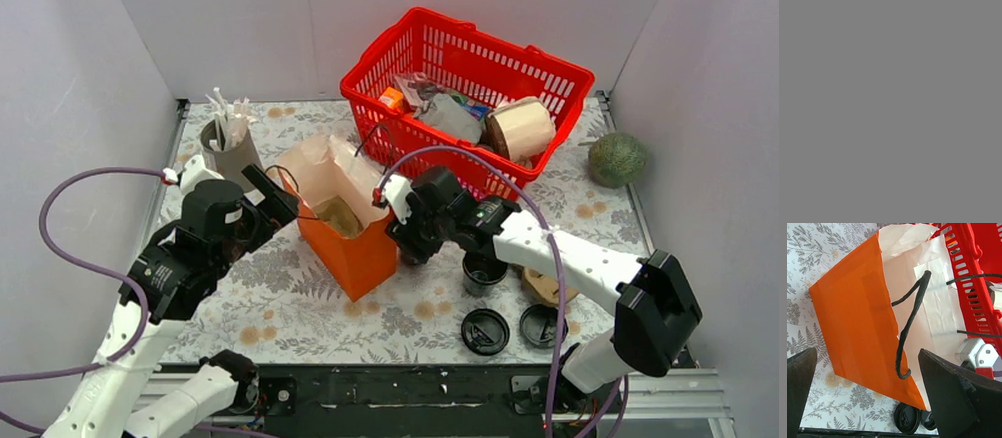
From the end effector fingertips to the bag at pixel (857, 331) it is 13 centimeters.
